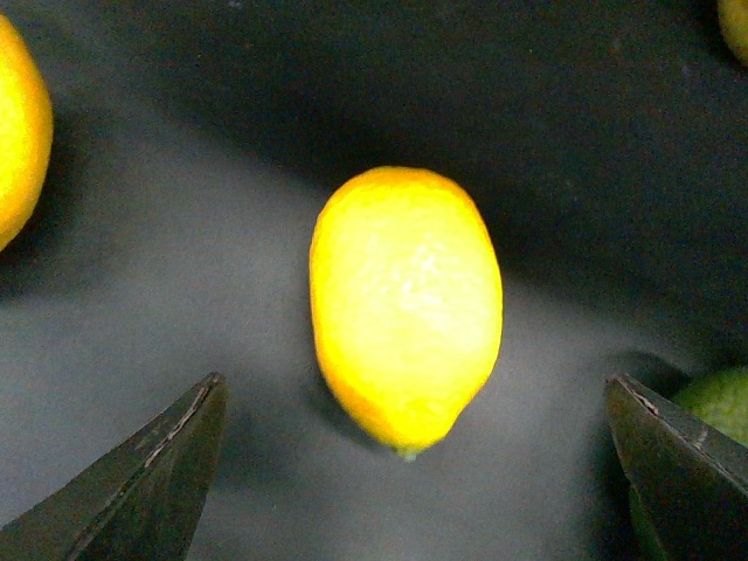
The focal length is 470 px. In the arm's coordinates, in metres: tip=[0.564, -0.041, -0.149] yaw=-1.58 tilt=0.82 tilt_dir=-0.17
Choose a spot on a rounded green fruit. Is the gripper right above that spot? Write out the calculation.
Rounded green fruit: at (707, 399)
Spot straight below the gripper: (388, 395)
Offset right in the image ≈ 0.114 m
Offset up in the image ≈ 0.002 m
Image right, in the arm's axes = (cos(yaw), sin(yaw)) = (cos(-1.58), sin(-1.58)) = (-0.009, -1.000)
Image up, in the arm's axes = (-sin(yaw), cos(yaw)) = (1.000, -0.009)
Move = offset right · image right + offset up · image up = 0.114 · (-0.009, -1.000) + 0.002 · (1.000, -0.009) = (0.001, -0.114) m
Target = tip + move = (0.564, -0.041) + (0.001, -0.114) = (0.565, -0.155) m
Length of the move = √(0.001² + (-0.114)²) = 0.114 m
Lined up (within 0.02 m)? 0.114 ≥ 0.02, so no
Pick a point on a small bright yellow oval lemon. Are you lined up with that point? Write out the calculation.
Small bright yellow oval lemon: at (406, 309)
Spot straight below the gripper: (388, 395)
Offset right in the image ≈ 0.004 m
Offset up in the image ≈ 0.022 m
Image right, in the arm's axes = (cos(yaw), sin(yaw)) = (cos(-1.58), sin(-1.58)) = (-0.009, -1.000)
Image up, in the arm's axes = (-sin(yaw), cos(yaw)) = (1.000, -0.009)
Move = offset right · image right + offset up · image up = 0.004 · (-0.009, -1.000) + 0.022 · (1.000, -0.009) = (0.022, -0.004) m
Target = tip + move = (0.564, -0.041) + (0.022, -0.004) = (0.586, -0.045) m
Length of the move = √(0.022² + (-0.004)²) = 0.022 m
Lined up (within 0.02 m)? 0.022 ≥ 0.02, so no
